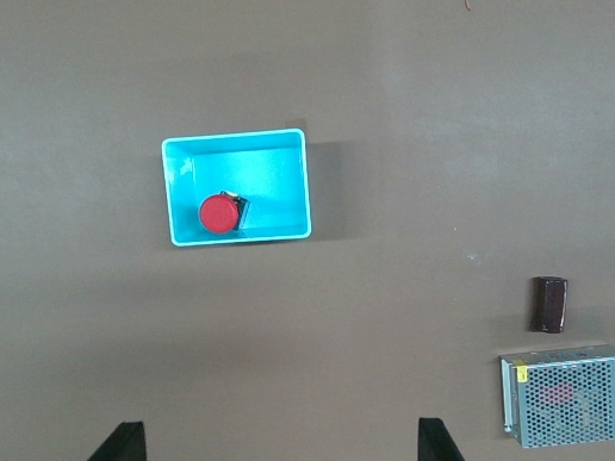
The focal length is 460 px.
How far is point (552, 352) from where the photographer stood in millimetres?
528

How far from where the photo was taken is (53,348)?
22.19 inches

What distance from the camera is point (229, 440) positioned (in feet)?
1.839

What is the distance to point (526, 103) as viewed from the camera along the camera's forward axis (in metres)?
0.514

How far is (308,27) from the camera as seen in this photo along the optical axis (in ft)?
1.713

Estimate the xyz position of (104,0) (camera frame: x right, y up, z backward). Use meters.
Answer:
(-0.228, 0.257, -0.532)

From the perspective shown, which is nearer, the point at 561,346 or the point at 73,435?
the point at 561,346

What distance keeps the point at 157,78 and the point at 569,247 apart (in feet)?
1.665

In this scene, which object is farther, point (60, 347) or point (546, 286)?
point (60, 347)

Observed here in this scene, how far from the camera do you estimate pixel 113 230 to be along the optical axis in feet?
1.803

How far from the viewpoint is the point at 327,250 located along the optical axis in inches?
21.17

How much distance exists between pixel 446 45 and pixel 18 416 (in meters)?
0.682

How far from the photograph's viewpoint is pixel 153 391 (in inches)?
22.08

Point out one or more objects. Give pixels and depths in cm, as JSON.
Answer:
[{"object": "red button", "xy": [216, 215], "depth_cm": 46.1}]

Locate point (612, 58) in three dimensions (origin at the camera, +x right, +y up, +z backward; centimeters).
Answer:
(33.2, 18.7, -50.6)

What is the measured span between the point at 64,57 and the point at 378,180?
384 millimetres

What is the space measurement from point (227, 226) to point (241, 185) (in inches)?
3.53
